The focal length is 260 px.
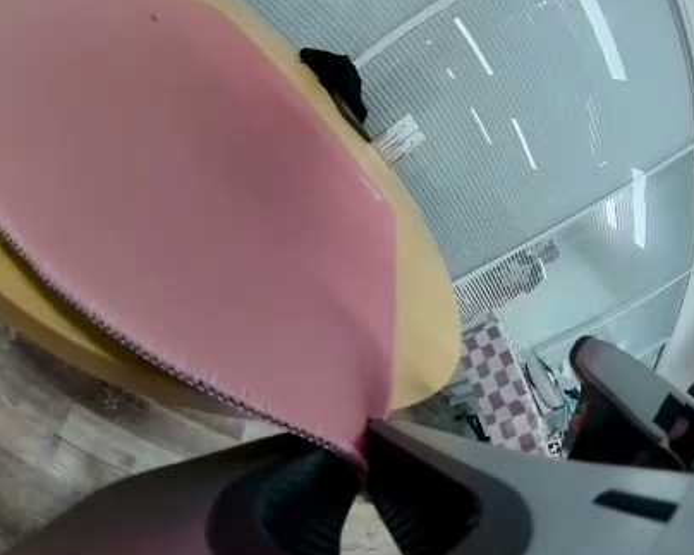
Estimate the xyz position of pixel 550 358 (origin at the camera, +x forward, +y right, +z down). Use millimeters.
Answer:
(1734, 1681, 643)

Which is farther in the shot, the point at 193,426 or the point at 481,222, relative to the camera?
the point at 481,222

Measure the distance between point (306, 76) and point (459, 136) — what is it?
0.654 m

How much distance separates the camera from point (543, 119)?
79.9cm

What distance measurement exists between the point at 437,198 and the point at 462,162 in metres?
0.184

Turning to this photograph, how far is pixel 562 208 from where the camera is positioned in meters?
1.011

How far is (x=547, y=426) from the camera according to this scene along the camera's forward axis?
3.021ft

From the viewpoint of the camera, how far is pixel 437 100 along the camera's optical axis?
2.723 feet

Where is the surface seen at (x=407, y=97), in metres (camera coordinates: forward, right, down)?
(0.834, 0.213, -0.657)

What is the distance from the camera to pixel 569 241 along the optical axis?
3.637 feet

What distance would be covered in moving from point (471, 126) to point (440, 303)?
2.751 feet

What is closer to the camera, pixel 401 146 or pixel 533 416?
pixel 401 146

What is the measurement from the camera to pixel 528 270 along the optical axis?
1244 millimetres

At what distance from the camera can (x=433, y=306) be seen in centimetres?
36.9

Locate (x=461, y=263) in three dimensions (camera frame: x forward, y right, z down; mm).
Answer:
(1256, 581, -76)

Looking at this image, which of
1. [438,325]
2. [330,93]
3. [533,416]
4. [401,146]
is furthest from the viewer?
[533,416]

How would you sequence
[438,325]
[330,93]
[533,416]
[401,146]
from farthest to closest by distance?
[533,416]
[401,146]
[330,93]
[438,325]

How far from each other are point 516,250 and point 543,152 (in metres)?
0.492

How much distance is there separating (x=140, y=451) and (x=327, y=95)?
1047 millimetres

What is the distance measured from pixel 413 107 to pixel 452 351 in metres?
0.904

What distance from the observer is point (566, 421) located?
92.9 centimetres

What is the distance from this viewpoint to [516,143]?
0.879 meters

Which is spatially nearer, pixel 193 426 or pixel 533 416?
pixel 193 426
